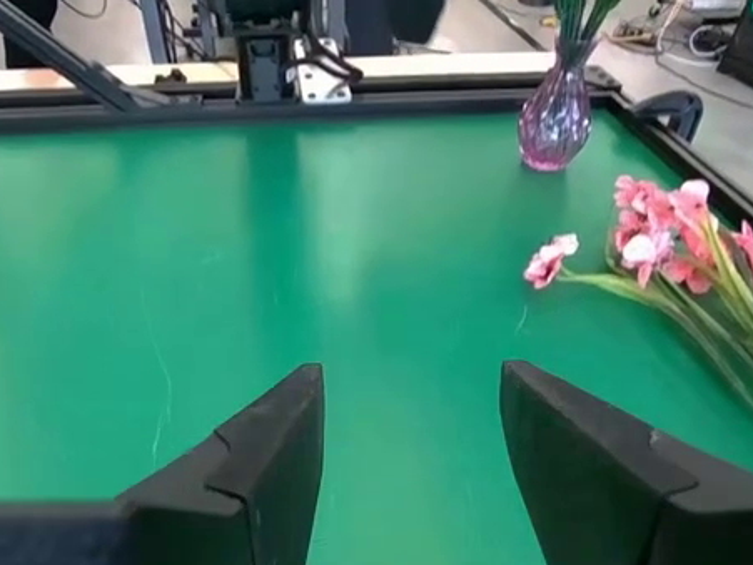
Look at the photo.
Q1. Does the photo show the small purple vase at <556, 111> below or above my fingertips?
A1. above

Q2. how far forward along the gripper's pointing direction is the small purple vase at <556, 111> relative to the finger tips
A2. 386 millimetres

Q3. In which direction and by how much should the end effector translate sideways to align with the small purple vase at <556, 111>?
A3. 161 millimetres to the right

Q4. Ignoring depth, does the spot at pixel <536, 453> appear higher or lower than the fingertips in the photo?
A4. lower

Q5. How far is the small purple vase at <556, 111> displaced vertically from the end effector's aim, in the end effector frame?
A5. 42 millimetres up

